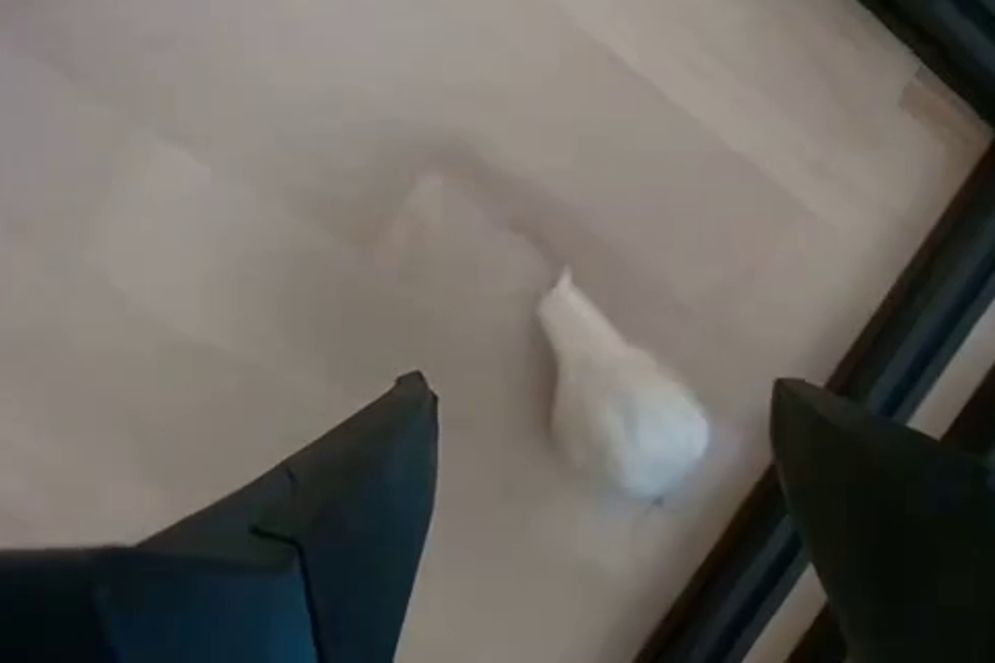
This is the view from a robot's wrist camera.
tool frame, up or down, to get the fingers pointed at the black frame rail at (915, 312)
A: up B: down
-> B: down
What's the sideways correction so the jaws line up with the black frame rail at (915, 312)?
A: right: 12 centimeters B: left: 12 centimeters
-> A: right: 12 centimeters
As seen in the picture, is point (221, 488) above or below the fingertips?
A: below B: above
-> A: below
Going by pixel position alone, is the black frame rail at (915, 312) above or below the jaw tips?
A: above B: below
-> A: above
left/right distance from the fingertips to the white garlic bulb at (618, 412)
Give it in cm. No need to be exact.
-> Right: 1 centimeter.
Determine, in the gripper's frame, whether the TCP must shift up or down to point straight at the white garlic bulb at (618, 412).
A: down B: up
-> A: down
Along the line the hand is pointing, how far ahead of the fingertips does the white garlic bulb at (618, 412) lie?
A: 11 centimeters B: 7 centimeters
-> B: 7 centimeters
